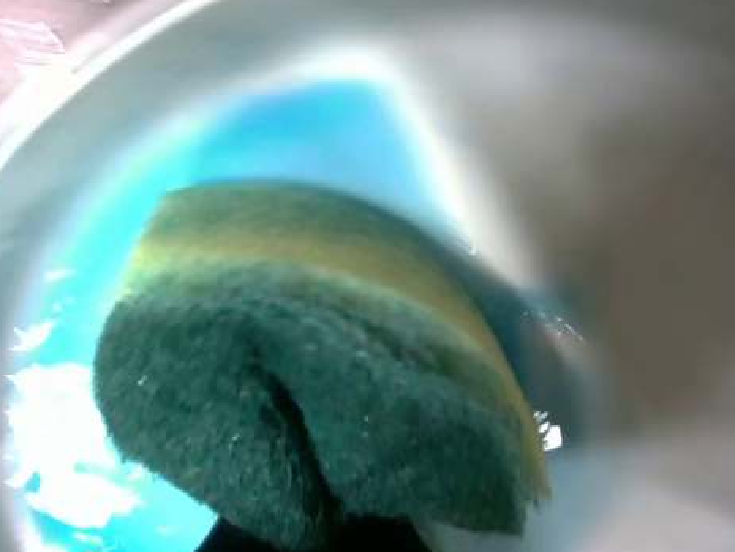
If I'm looking through this camera, how far away is pixel [277, 364]? (in cm) 6.4 cm
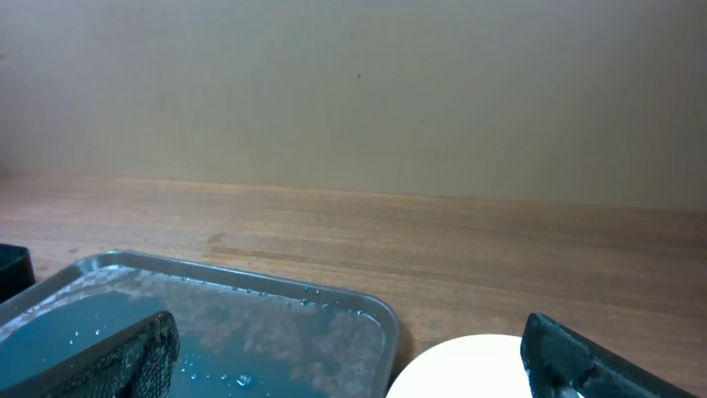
If I'm looking through this camera, how far away is pixel [705, 188]? (in cm) 51.5 cm
